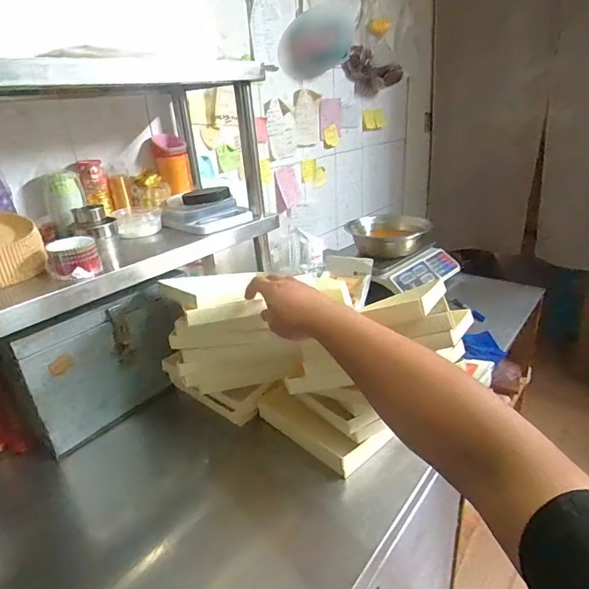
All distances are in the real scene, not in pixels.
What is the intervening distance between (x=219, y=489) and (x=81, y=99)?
841 millimetres

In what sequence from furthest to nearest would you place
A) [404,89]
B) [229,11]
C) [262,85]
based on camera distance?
[404,89], [262,85], [229,11]

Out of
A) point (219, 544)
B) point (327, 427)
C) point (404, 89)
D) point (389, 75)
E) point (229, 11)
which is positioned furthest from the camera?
point (404, 89)

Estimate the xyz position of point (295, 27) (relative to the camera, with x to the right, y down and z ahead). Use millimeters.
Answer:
(3, -819, 1309)

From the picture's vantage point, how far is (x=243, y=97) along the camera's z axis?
901 millimetres

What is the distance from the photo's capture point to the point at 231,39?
1.154m

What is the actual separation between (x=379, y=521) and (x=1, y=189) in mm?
850

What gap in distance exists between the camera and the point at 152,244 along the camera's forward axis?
0.945 metres

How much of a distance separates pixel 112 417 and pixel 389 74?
151.9 centimetres

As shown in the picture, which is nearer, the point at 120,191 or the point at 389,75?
the point at 120,191

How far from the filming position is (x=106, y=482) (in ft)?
3.173

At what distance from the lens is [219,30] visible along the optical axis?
112.3cm

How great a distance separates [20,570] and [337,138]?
151.0 cm

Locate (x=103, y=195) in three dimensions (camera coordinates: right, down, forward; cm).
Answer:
(-41.6, -21.5, 92.7)

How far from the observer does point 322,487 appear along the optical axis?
0.685 metres

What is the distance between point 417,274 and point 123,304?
0.827m

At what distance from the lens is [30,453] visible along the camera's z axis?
0.817 m

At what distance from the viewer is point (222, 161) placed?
1239mm

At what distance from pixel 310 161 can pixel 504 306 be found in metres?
0.802

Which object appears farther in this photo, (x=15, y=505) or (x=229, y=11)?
(x=229, y=11)

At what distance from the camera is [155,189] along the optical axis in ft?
3.265

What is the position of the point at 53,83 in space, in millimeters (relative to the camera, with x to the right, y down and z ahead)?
(-493, -431, 874)

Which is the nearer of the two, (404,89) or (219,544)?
(219,544)
